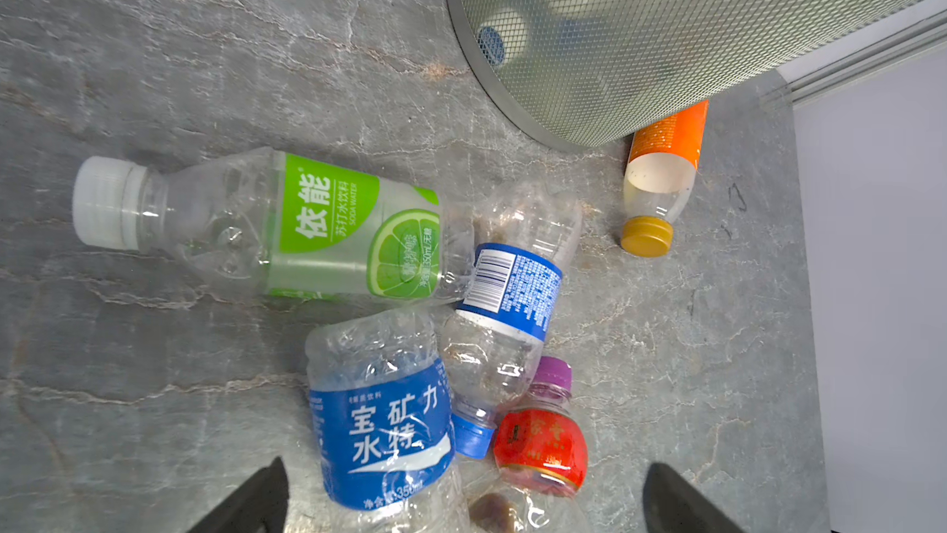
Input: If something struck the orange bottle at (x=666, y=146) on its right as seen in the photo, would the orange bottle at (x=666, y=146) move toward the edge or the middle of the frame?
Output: The middle
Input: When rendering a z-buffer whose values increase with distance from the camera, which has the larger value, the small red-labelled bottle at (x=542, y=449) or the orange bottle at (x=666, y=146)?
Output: The orange bottle
